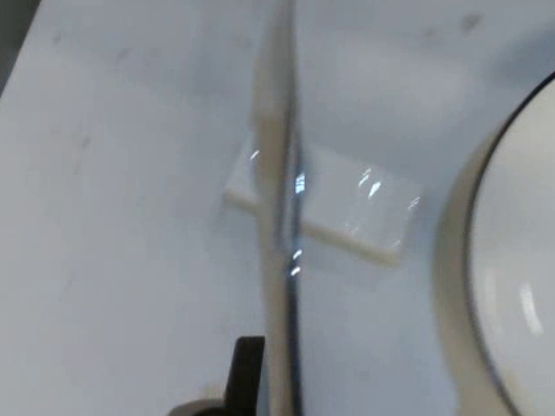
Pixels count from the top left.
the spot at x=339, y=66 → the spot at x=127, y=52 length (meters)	0.094
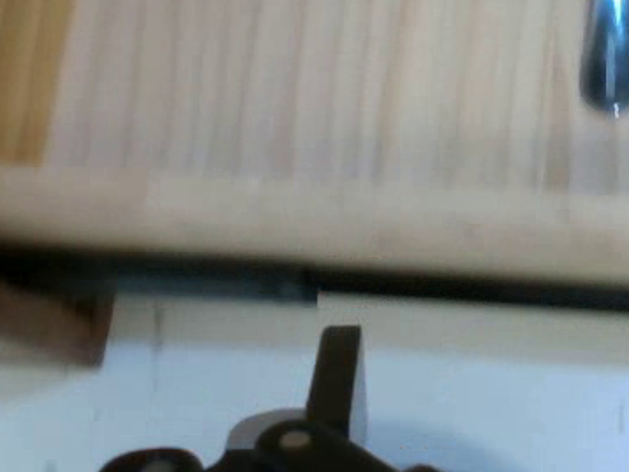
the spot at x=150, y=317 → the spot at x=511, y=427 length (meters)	0.143
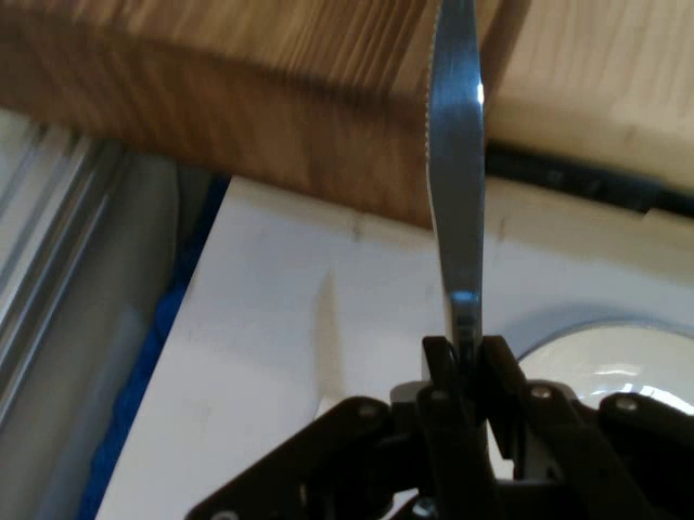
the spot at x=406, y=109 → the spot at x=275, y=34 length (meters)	0.083
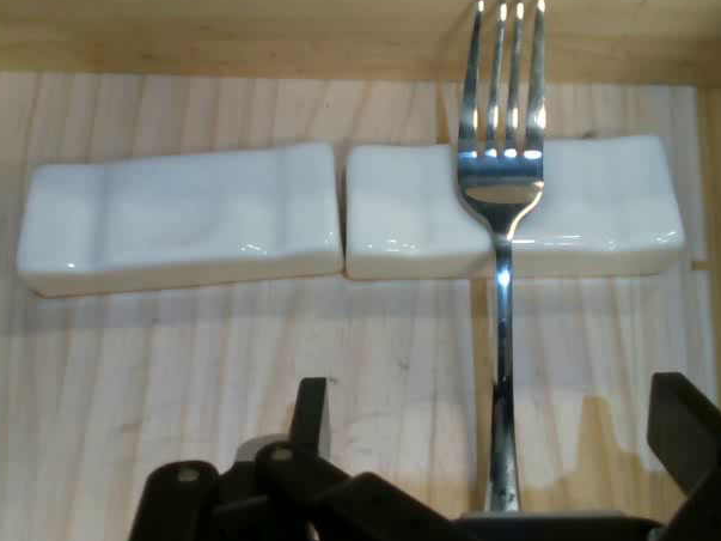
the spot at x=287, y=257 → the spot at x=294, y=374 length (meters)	0.039
